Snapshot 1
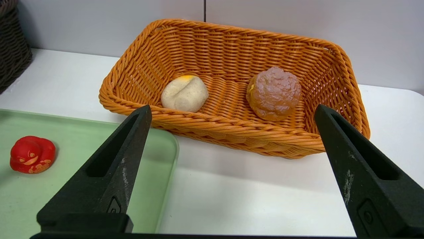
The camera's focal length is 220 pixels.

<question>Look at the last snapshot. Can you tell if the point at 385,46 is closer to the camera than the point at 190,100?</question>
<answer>No</answer>
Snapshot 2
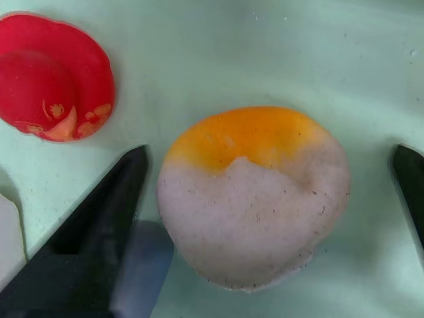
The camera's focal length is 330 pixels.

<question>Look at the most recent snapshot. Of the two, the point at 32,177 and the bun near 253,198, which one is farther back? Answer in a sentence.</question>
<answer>For the point at 32,177 versus the bun near 253,198, the deeper object is the point at 32,177.</answer>
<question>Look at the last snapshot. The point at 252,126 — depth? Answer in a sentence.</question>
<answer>From the look of it, the point at 252,126 is 10.9 centimeters from the camera.</answer>
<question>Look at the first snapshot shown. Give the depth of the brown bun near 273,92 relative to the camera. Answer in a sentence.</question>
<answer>Looking through the camera, the brown bun near 273,92 is about 28.2 centimeters away.</answer>
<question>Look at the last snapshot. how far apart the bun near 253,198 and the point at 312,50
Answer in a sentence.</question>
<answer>The distance of the bun near 253,198 from the point at 312,50 is about 7.8 centimeters.</answer>
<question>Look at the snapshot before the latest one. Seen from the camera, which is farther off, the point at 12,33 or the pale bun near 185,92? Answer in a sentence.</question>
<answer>When the point at 12,33 and the pale bun near 185,92 are compared by camera distance, the farther is the point at 12,33.</answer>
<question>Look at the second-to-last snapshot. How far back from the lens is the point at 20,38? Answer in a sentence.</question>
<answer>Looking through the camera, the point at 20,38 is about 36.8 centimeters away.</answer>
